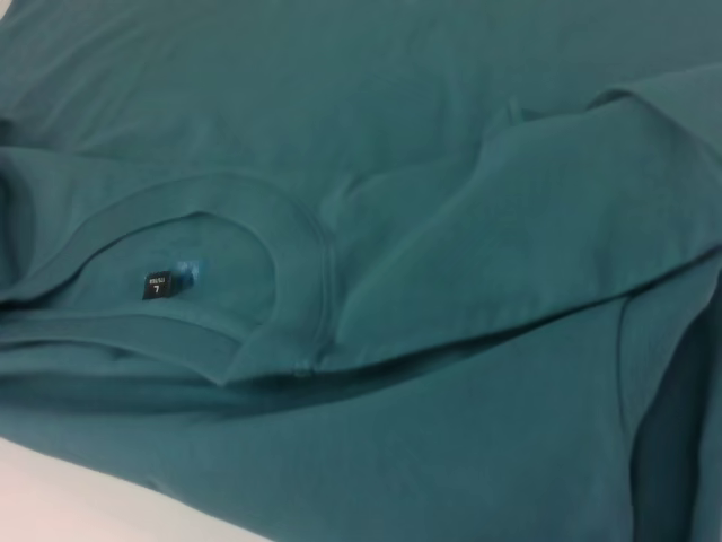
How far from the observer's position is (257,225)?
332 mm

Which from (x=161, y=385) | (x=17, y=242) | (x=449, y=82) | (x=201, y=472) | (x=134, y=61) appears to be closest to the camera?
(x=201, y=472)

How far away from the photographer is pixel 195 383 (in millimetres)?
288

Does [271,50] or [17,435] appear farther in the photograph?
[271,50]

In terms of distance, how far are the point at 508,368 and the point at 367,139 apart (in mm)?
162

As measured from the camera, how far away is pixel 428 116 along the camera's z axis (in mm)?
332

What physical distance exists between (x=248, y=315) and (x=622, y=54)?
0.204m

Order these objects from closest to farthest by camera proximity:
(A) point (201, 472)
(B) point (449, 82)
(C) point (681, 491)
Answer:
(C) point (681, 491) < (A) point (201, 472) < (B) point (449, 82)

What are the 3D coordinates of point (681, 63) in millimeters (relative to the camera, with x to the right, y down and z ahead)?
(135, -90, 296)

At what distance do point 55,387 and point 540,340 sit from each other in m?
0.222

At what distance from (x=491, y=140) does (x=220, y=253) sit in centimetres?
13.7

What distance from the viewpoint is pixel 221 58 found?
421mm

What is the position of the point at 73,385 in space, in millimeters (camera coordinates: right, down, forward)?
(-132, 51, 311)

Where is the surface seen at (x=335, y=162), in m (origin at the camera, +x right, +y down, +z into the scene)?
(-0.016, -0.055, 0.337)

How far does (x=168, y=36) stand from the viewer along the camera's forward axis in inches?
17.97

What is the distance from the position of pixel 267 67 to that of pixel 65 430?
226 mm

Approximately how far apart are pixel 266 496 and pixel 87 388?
12.1cm

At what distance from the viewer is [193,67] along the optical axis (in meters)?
0.426

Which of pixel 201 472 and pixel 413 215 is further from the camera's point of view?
pixel 413 215

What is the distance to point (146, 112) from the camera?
41.7 cm

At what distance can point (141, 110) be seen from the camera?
420 millimetres

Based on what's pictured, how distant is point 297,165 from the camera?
13.59 inches

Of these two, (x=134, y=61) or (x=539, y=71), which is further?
(x=134, y=61)
